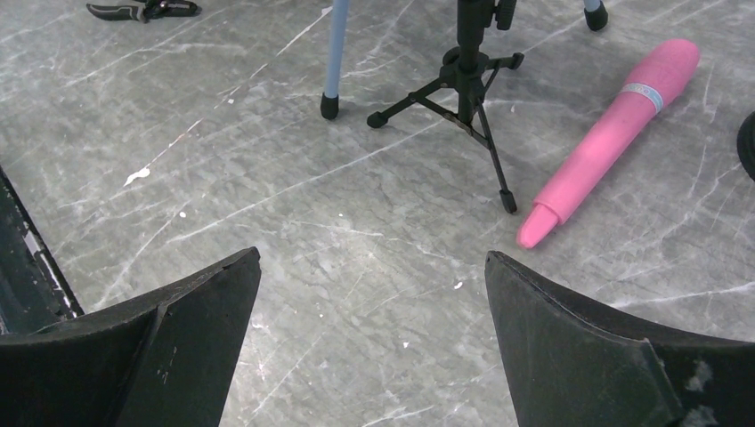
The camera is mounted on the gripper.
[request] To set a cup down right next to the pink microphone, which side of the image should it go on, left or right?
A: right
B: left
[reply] A
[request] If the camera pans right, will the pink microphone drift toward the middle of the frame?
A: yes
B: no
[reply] A
